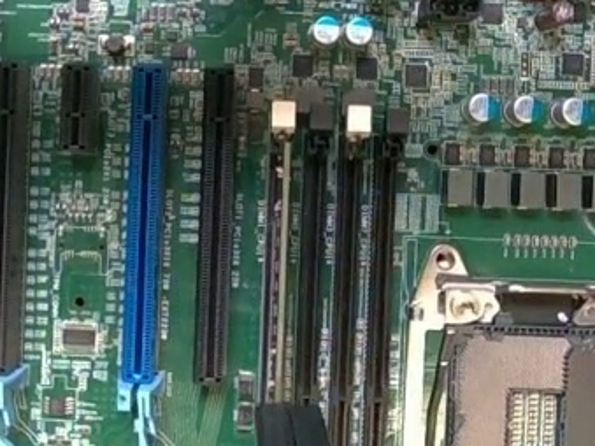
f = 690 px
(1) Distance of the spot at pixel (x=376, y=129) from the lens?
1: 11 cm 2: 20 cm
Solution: 2
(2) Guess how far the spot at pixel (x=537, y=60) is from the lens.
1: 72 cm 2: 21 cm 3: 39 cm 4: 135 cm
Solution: 2
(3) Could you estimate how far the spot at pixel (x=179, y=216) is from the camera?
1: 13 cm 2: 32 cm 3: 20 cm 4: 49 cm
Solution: 3
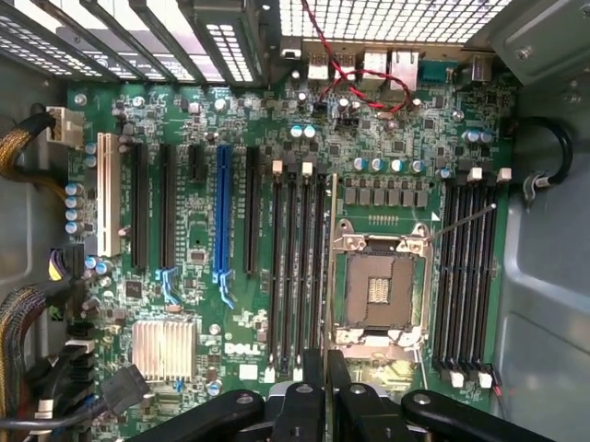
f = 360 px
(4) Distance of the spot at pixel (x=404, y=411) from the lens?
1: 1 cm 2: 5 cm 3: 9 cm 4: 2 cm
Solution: 3
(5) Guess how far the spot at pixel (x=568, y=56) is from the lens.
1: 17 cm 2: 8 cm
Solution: 1
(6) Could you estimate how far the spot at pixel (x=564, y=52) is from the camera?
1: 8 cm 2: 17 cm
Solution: 2
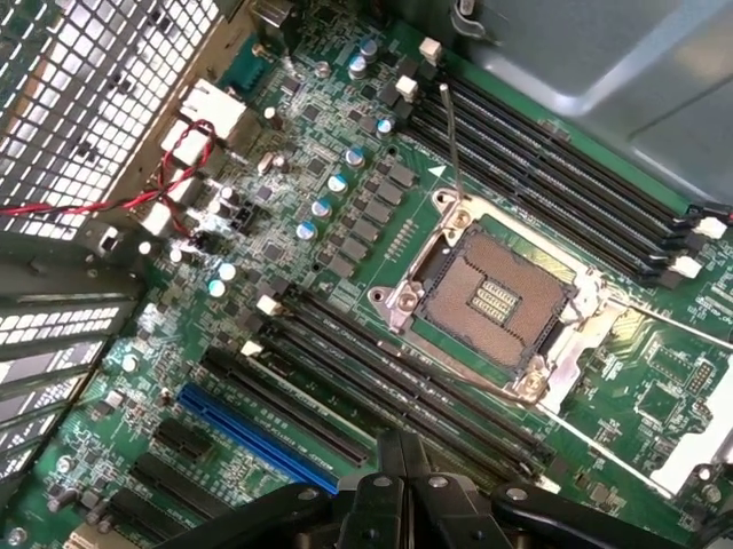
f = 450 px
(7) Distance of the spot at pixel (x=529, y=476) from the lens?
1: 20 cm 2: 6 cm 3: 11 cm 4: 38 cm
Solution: 1
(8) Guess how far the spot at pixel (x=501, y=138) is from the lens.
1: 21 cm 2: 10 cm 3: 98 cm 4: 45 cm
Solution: 1
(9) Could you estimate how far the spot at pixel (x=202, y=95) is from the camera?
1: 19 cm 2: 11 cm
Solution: 1
